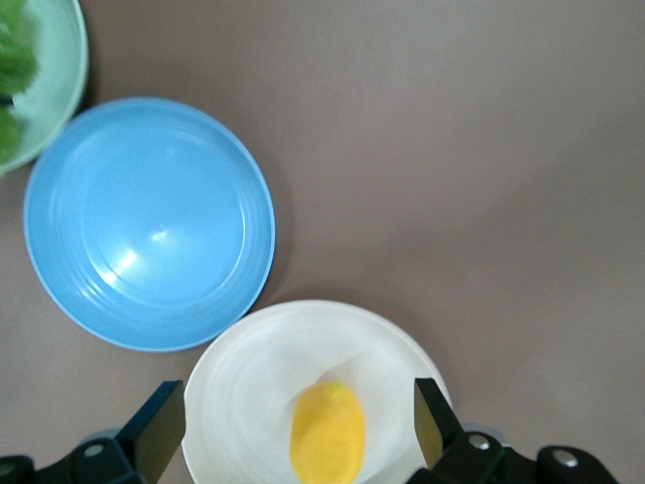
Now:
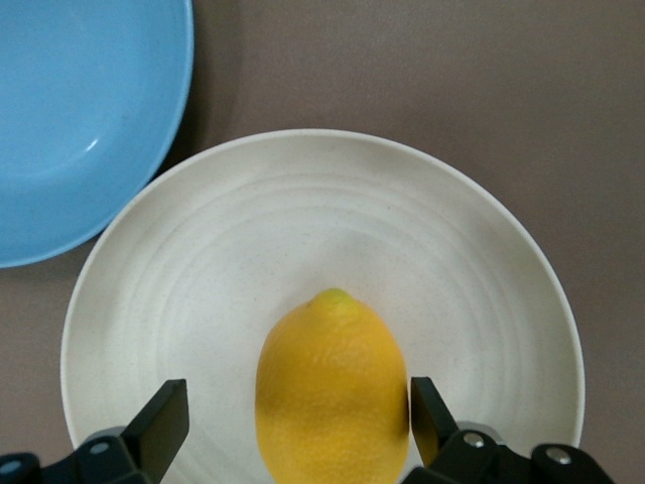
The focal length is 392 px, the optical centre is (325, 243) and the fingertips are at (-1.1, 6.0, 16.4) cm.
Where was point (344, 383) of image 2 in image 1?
[336, 431]
